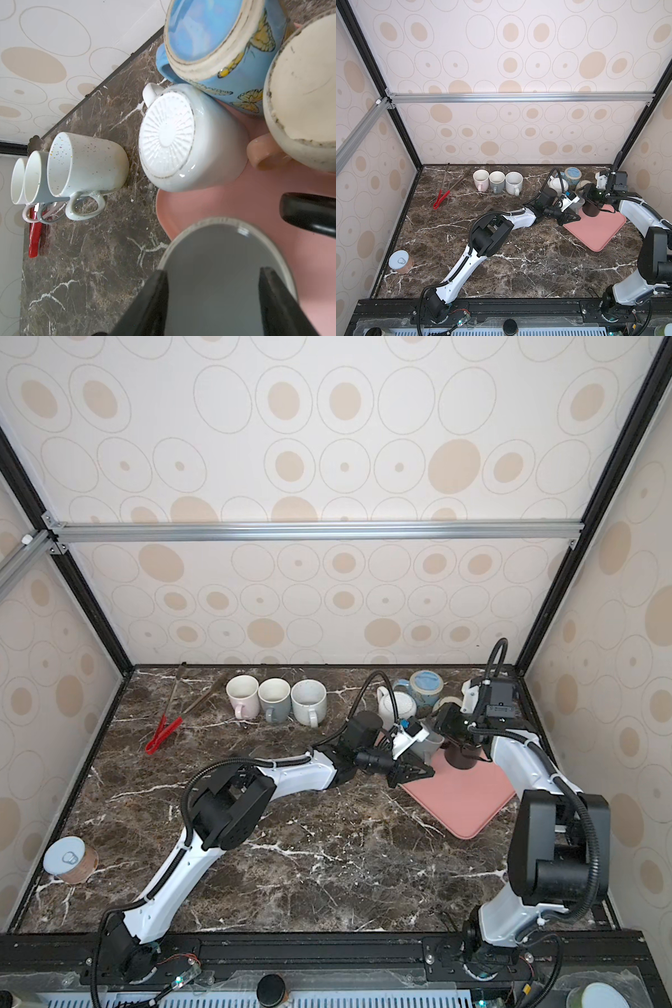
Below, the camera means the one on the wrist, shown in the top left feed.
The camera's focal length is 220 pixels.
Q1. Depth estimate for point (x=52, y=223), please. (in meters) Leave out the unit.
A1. 0.623

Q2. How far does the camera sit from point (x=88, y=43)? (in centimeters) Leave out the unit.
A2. 44.8

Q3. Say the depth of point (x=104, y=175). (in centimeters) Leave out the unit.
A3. 36.3

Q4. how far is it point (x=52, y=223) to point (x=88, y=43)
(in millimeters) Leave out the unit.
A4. 413

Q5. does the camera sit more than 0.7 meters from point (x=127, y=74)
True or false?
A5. False

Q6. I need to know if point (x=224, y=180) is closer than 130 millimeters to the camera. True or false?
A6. False

